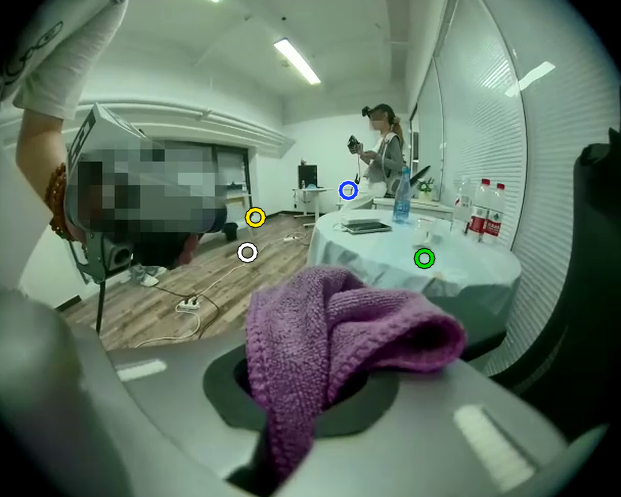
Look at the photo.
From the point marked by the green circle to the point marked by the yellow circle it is 3.89 m.
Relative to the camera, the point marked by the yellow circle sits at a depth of 3.73 m.
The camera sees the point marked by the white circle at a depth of 2.12 m.
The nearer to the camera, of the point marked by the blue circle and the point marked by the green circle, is the point marked by the green circle.
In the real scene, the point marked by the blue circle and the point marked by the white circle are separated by 2.65 m, point to point.
